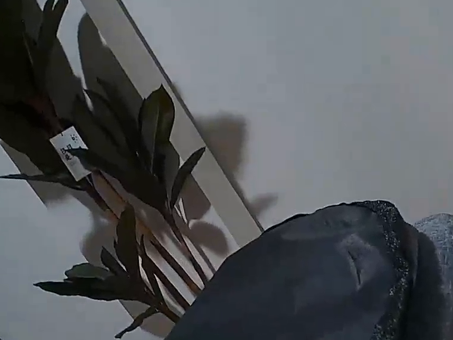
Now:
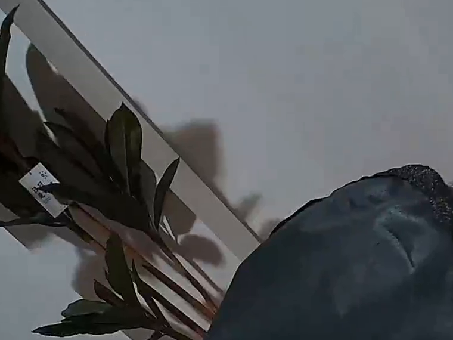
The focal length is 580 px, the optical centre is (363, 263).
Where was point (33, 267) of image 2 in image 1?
[46, 224]
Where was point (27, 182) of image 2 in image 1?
[56, 143]
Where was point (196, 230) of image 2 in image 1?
[208, 218]
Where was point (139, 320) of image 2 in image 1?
[137, 293]
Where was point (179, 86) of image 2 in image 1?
[219, 74]
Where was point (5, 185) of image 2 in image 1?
[35, 141]
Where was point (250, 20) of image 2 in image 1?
[297, 29]
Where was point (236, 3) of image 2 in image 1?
[287, 11]
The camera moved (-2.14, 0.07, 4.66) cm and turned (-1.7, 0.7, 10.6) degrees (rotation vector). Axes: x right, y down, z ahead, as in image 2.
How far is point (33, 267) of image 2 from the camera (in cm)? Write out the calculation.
Same point in image 1: (46, 224)
Lens distortion: too large to triangulate
Depth by eye ≈ 189.9 cm
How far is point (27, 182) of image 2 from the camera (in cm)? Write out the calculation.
Same point in image 1: (56, 143)
Lens distortion: too large to triangulate
Depth by eye ≈ 137.0 cm
